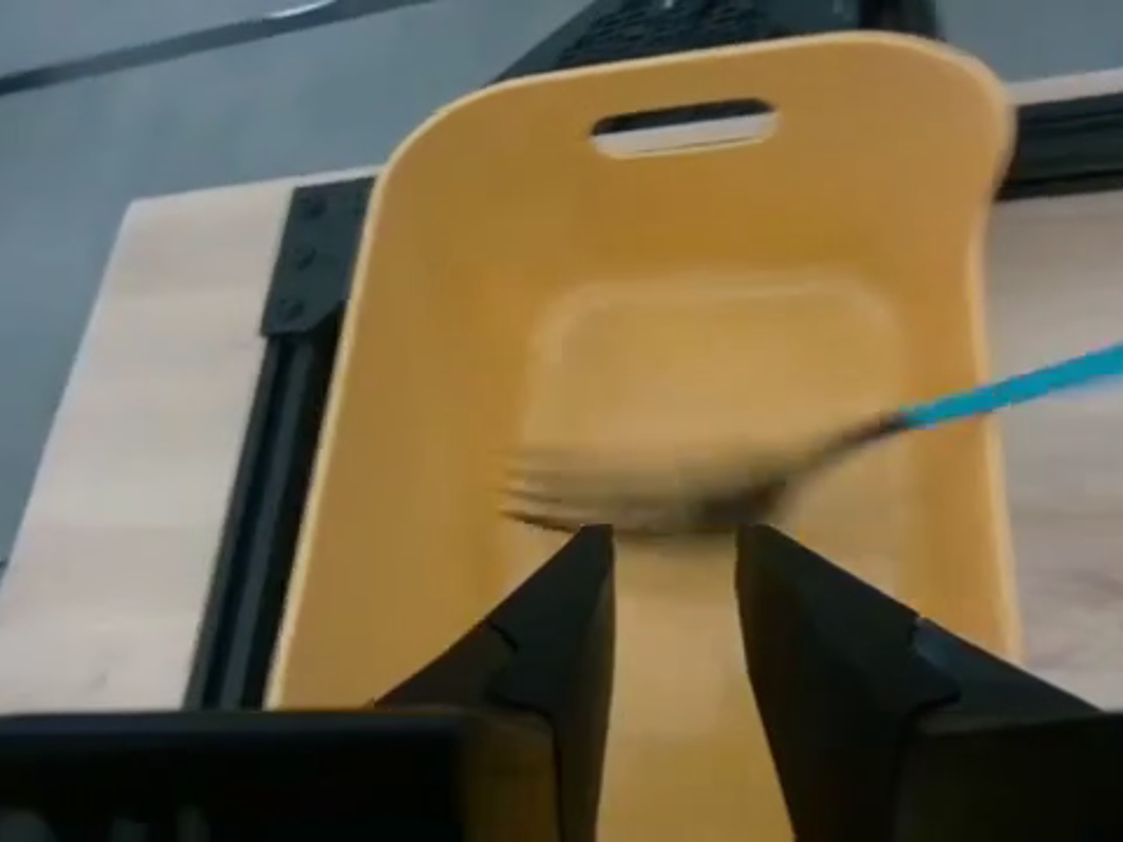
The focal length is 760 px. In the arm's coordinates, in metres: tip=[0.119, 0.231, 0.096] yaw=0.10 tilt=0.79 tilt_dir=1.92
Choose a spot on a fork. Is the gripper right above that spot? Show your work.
Fork: pixel (674, 501)
Spot straight below the gripper: (738, 650)
Offset right in the image ~ -0.016 m
Offset up in the image ~ 0.042 m
Image right, in the arm's axes = (cos(yaw), sin(yaw)) = (cos(0.10), sin(0.10)) = (0.995, 0.100)
Image up, in the arm's axes = (-sin(yaw), cos(yaw)) = (-0.100, 0.995)
Move = offset right * image right + offset up * image up = -0.016 * (0.995, 0.100) + 0.042 * (-0.100, 0.995) = (-0.020, 0.040) m
New position = tip + move = (0.119, 0.231) + (-0.020, 0.040) = (0.099, 0.271) m
Length of the move = sqrt((-0.020)**2 + 0.040**2) = 0.045 m
Lined up (within 0.02 m)? 0.045 >= 0.02, so no
